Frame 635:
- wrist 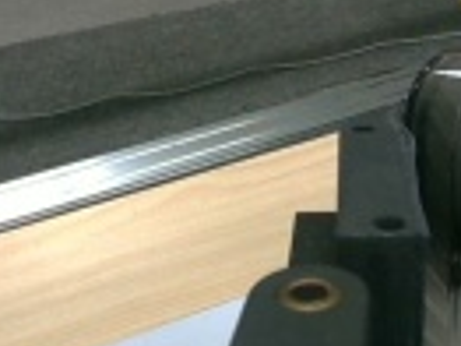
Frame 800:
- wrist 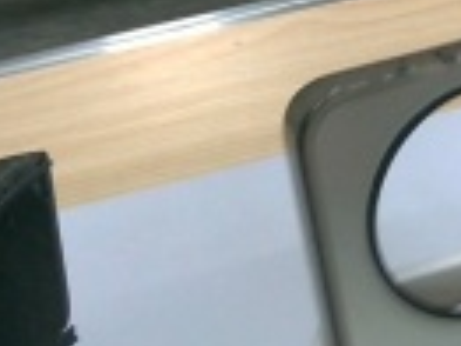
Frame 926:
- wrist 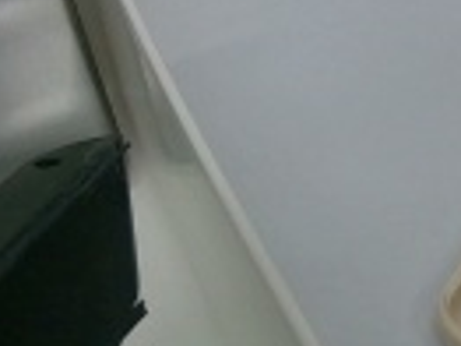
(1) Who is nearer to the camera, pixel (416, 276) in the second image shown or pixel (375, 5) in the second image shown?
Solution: pixel (416, 276) in the second image shown
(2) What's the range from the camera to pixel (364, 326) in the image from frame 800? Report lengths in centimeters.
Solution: approximately 14.9 centimetres
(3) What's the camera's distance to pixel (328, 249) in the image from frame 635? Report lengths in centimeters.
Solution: approximately 8.5 centimetres
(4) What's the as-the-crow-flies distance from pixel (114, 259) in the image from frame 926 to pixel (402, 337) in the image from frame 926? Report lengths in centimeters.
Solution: approximately 17.0 centimetres
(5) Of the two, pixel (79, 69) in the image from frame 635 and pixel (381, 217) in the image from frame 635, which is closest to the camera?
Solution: pixel (381, 217) in the image from frame 635
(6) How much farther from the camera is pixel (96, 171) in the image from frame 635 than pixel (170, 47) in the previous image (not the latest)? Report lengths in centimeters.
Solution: 97.4 centimetres
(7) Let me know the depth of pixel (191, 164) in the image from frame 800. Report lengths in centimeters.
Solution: approximately 33.7 centimetres
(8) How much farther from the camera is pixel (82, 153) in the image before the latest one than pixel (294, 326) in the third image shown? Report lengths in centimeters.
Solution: 20.4 centimetres
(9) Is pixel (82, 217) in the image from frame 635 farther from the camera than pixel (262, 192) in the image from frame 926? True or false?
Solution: true
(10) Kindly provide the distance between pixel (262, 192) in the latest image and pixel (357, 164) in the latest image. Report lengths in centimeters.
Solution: approximately 3.9 centimetres
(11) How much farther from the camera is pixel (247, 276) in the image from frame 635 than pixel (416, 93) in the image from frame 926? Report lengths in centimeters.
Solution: 6.5 centimetres
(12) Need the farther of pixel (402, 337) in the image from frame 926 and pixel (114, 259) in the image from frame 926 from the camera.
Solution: pixel (402, 337) in the image from frame 926
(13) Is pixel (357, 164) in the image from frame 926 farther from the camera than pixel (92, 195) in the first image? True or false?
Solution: false
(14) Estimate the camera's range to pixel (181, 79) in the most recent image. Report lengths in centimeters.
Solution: approximately 34.6 centimetres
